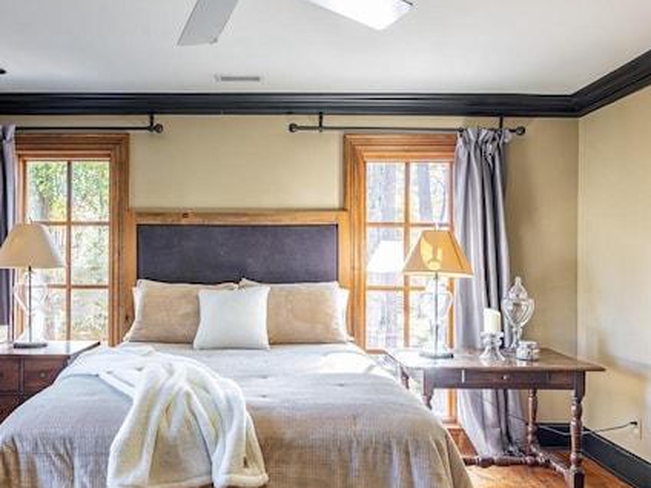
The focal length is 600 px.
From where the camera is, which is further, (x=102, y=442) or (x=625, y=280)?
(x=625, y=280)

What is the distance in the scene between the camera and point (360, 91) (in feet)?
13.8

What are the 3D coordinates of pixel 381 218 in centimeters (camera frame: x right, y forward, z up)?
(40, 438, 18)

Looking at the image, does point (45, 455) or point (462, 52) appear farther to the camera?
point (462, 52)

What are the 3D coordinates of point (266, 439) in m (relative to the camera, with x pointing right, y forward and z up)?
(-0.20, 2.03, -0.67)

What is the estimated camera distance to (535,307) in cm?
437

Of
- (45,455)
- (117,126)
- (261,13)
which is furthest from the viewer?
(117,126)

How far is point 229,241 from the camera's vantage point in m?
4.18

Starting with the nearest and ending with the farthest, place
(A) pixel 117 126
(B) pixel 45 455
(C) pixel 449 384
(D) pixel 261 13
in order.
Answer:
1. (B) pixel 45 455
2. (D) pixel 261 13
3. (C) pixel 449 384
4. (A) pixel 117 126

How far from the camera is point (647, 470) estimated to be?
3577 mm

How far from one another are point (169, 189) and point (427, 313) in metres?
2.03

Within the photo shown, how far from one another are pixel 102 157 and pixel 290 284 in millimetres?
1654

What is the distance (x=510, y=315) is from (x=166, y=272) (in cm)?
229

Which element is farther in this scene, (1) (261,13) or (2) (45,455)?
(1) (261,13)

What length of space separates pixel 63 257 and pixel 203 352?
1.55 meters

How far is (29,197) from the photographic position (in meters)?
4.21

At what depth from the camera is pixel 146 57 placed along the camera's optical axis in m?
3.42

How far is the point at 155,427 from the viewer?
6.32 feet

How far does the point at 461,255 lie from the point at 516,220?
0.91 m

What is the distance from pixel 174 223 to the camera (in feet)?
13.6

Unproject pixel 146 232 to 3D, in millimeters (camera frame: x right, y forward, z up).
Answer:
(-1266, 4140, 81)

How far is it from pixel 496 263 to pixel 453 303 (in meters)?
0.40

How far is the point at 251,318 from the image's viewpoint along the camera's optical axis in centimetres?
353
